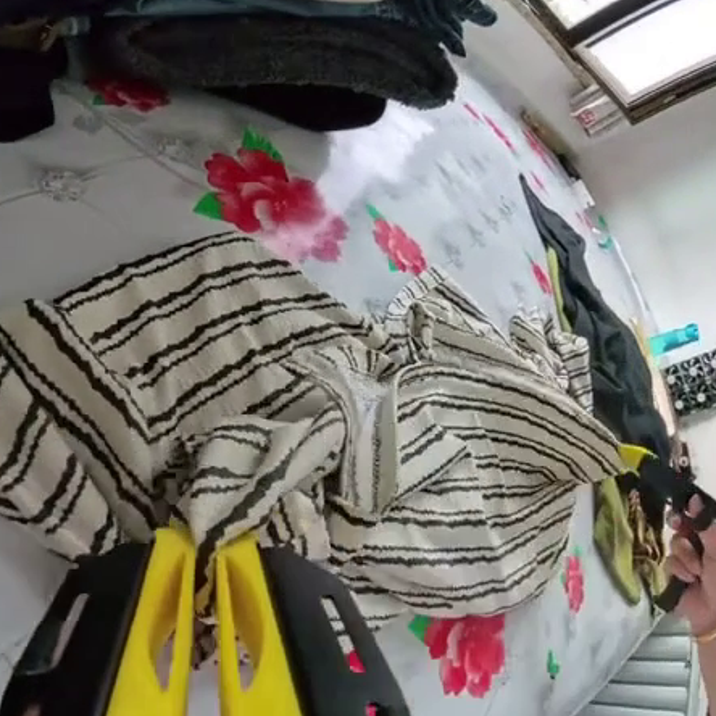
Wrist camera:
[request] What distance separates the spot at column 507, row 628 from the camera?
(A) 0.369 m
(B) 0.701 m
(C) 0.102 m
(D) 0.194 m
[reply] (A)
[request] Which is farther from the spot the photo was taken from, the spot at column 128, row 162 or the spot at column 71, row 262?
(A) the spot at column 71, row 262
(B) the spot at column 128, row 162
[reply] (B)
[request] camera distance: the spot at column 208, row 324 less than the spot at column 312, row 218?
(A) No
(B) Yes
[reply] (B)
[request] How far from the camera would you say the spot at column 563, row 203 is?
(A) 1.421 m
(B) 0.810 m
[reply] (A)
